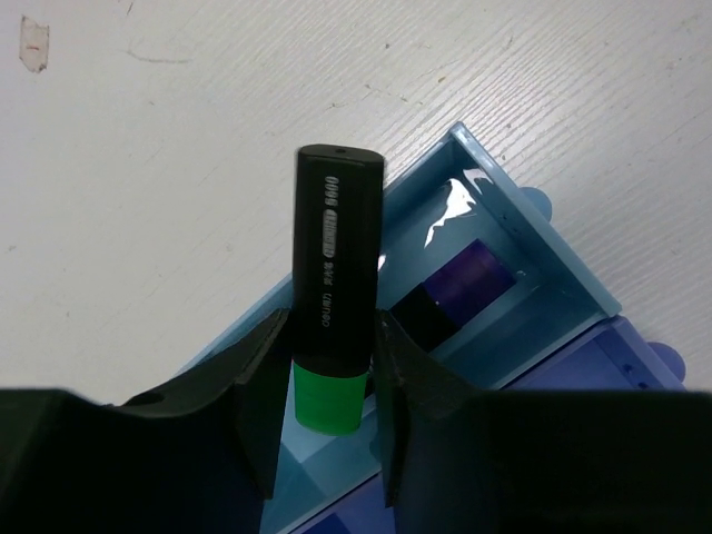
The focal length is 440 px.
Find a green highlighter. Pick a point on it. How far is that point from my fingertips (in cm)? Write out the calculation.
Where the fingertips would meet: pixel (331, 320), depth: about 14.9 cm
Green highlighter: pixel (339, 178), depth: about 11.3 cm
Ahead = object depth - fingertip depth = 11.3 - 14.9 = -3.6 cm
Right of the fingertips: about 0.3 cm
Down from the fingertips: about -4.1 cm
Straight-line distance = sqrt(ahead^2 + right^2 + down^2) = sqrt((-3.6)^2 + 0.3^2 + (-4.1)^2) = 5.5 cm
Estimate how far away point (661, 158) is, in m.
0.185
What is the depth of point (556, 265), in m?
0.144
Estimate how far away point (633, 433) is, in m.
0.032
